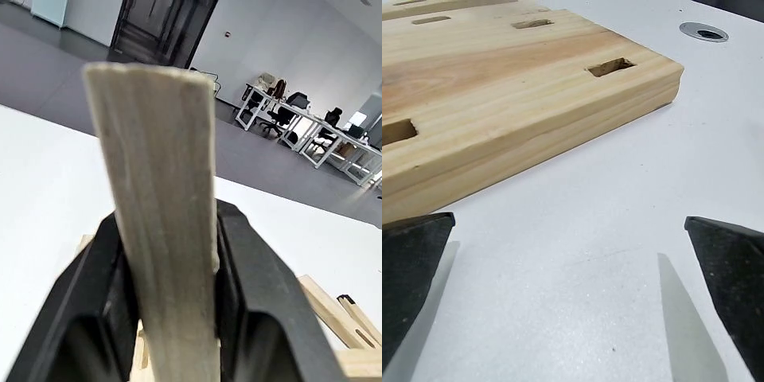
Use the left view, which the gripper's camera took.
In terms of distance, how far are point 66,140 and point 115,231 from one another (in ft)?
1.237

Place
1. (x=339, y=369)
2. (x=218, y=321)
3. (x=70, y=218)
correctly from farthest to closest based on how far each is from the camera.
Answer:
(x=70, y=218) > (x=218, y=321) > (x=339, y=369)

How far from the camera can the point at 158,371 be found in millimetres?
81

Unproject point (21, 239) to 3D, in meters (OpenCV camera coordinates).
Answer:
(-0.164, 0.047, 0.232)

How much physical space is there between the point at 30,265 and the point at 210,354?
20.8 cm

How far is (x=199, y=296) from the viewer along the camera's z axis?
65mm

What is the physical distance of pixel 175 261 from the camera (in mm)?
62

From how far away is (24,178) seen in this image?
293mm

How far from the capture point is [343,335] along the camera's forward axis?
12.44 inches

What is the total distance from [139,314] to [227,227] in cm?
3.8

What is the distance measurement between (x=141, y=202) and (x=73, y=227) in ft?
0.806

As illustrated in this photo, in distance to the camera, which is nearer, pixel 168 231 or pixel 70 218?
pixel 168 231

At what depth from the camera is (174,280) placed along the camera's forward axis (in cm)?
6.4

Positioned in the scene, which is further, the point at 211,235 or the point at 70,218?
the point at 70,218

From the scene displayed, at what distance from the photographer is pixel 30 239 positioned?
23.6 centimetres

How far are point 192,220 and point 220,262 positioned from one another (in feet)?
0.048

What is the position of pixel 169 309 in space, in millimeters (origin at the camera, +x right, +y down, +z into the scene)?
(-6, 34, 68)

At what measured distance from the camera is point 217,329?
0.070 meters

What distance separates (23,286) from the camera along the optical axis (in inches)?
7.91

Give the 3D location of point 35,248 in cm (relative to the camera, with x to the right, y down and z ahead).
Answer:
(-14.9, 5.6, 23.1)

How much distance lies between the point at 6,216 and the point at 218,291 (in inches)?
10.37

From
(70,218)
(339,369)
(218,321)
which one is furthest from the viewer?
(70,218)
